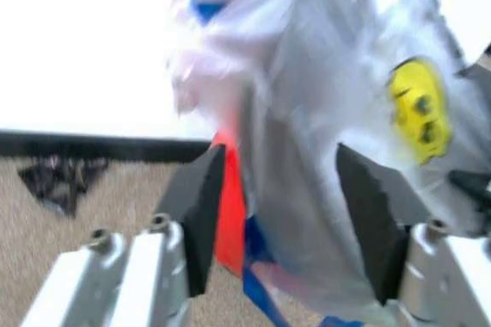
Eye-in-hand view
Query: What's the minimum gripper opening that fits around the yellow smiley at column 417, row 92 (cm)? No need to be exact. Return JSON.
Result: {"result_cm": 4}
